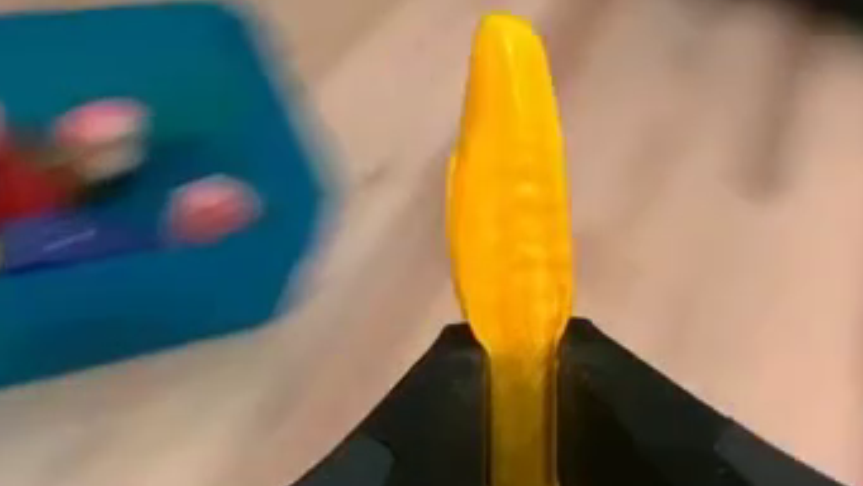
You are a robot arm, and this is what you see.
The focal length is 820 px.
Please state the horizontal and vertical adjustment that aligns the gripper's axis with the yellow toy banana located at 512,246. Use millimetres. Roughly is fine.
left: 1 millimetre / up: 17 millimetres
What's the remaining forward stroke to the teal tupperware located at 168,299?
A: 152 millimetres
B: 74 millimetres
A
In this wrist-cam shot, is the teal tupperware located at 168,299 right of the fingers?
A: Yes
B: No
B
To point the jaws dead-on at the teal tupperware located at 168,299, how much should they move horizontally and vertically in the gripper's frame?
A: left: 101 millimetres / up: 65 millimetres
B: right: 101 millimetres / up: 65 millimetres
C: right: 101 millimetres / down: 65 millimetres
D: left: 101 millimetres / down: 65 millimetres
D
